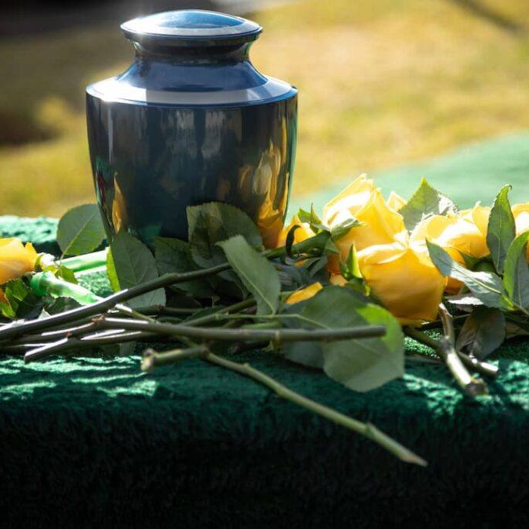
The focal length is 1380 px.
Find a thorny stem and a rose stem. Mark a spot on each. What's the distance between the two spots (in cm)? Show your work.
Thorny stem: pixel (246, 332), depth ≈ 91.8 cm
Rose stem: pixel (289, 394), depth ≈ 91.2 cm
Difference in the image plane ≈ 5.0 cm
Depth difference = 91.8 - 91.2 = 0.6 cm
Distance = sqrt(difference in the image plane^2 + depth difference^2) = sqrt(5.0^2 + 0.6^2) = 5.0 cm
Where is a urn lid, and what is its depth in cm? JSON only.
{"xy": [190, 29], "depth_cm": 107.0}
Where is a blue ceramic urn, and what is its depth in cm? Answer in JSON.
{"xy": [190, 128], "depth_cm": 105.0}
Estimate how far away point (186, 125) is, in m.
1.049
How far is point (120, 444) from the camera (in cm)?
94.0
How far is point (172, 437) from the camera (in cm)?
93.6
